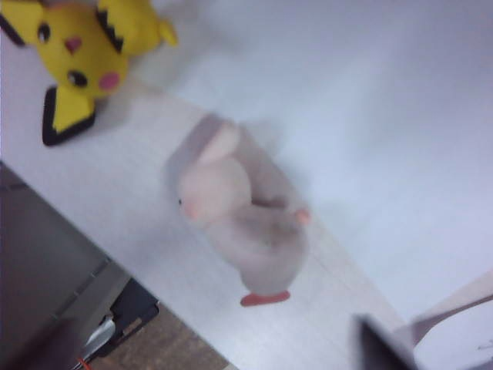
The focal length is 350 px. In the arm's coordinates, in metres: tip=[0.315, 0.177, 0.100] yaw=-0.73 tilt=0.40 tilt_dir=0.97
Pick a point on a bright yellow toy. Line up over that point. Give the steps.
Bright yellow toy: pixel (85, 42)
Where the gripper would land: (234, 266)
Error right in the picture ~ -0.052 m
Error up in the picture ~ 0.081 m
Picture right, in the arm's axes = (cos(yaw), sin(yaw)) = (cos(-0.73), sin(-0.73)) = (0.745, -0.667)
Picture up, in the arm's axes = (-sin(yaw), cos(yaw)) = (0.667, 0.745)
Move = error right * picture right + error up * picture up = -0.052 * (0.745, -0.667) + 0.081 * (0.667, 0.745) = (0.015, 0.095) m
Target = tip + move = (0.315, 0.177) + (0.015, 0.095) = (0.330, 0.272) m
Length of the move = sqrt(0.015**2 + 0.095**2) = 0.096 m
Lined up before the move (within 0.02 m)? 0.096 >= 0.02, so no
